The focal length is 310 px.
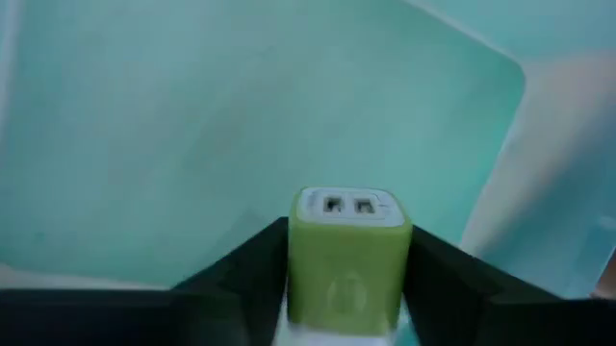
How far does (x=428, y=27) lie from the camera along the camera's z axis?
0.527ft

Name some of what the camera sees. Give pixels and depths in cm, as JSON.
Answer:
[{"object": "small green charger block", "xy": [350, 259], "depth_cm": 8.1}]

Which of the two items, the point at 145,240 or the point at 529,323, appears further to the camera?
the point at 145,240

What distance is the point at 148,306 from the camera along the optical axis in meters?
0.035

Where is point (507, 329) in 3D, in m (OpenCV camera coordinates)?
(0.033, 0.025, 0.051)

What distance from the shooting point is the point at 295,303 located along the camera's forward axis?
85 millimetres

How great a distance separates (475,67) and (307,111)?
102 millimetres

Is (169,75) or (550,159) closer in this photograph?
(169,75)

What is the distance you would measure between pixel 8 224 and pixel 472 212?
24.3 cm

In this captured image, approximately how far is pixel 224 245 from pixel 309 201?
0.282ft

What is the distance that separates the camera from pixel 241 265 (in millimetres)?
69

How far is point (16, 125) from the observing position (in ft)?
0.390

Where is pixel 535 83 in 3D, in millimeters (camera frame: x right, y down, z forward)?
(143, -59, 196)

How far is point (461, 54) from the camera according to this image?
17.0 centimetres

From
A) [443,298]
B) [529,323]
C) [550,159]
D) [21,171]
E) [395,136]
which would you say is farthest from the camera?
[550,159]

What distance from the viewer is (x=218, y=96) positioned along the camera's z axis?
0.454 ft

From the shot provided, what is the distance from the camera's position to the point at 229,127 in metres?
0.144

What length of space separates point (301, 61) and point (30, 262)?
149 millimetres
